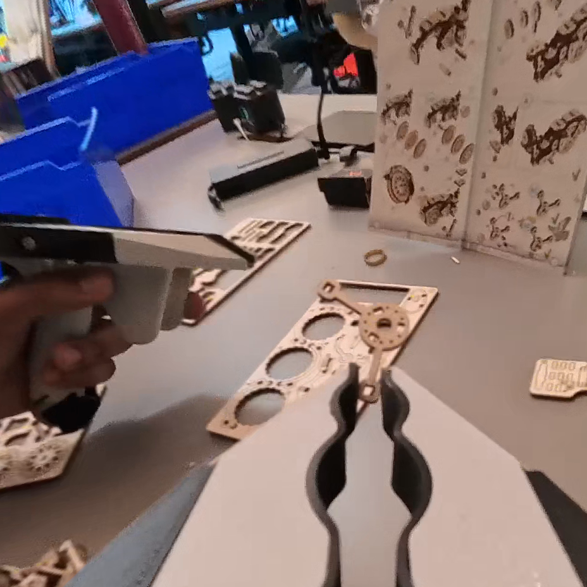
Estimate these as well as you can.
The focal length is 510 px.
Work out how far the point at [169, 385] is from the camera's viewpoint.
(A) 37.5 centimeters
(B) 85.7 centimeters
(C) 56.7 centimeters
(A) 37.5 centimeters
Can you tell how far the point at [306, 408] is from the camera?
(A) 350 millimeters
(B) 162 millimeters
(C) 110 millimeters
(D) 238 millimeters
(C) 110 millimeters
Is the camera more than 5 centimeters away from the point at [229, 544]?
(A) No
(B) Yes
(B) Yes
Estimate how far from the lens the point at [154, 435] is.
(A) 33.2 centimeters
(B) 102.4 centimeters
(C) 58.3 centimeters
(A) 33.2 centimeters
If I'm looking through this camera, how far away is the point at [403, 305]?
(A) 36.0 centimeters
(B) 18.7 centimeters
(A) 36.0 centimeters
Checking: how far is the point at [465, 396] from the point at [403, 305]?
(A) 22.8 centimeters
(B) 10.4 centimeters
(B) 10.4 centimeters
